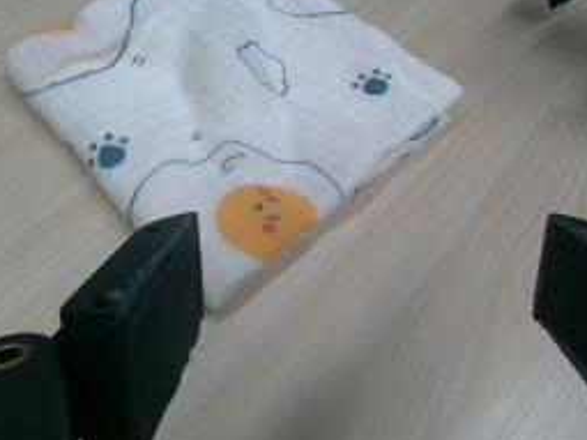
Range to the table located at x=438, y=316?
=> 17.6 cm.
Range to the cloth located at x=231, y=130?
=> 19.6 cm.
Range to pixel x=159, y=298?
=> 8.1 cm.
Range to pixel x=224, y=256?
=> 16.9 cm.
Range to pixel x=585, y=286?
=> 8.3 cm.
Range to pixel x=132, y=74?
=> 21.3 cm.
